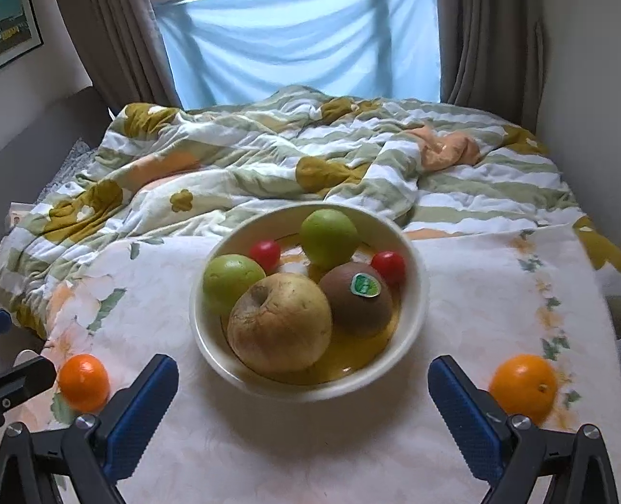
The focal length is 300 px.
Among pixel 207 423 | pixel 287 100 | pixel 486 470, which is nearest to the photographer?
pixel 486 470

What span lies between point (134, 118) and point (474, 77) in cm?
136.5

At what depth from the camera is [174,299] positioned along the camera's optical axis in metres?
0.29

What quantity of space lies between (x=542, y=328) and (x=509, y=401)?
107 mm

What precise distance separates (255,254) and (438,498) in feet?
0.85

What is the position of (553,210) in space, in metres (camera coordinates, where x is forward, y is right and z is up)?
(0.548, 0.604, 0.118)

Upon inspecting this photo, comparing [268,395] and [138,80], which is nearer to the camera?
[268,395]

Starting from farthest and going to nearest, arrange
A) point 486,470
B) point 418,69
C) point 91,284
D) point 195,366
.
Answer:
point 418,69 → point 91,284 → point 195,366 → point 486,470

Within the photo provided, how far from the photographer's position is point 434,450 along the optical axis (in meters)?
0.16

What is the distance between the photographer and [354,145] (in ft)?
2.67

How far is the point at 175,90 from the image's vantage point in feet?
4.02

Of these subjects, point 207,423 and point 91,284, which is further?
point 91,284

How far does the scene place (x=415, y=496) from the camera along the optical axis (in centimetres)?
14.1

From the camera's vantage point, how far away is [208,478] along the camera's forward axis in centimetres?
16.4

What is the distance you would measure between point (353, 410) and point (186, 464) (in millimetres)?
139

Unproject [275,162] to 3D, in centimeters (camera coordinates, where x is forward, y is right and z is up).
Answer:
(75.6, -9.2, 23.6)

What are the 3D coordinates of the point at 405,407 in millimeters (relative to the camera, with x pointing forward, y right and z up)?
(189, 71, -113)

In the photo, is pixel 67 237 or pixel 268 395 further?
pixel 67 237

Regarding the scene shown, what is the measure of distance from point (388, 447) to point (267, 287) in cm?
14.4

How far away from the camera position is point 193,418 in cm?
20.0

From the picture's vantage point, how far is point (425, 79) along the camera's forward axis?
116.7cm

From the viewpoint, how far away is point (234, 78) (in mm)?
1291

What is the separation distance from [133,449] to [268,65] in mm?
1526
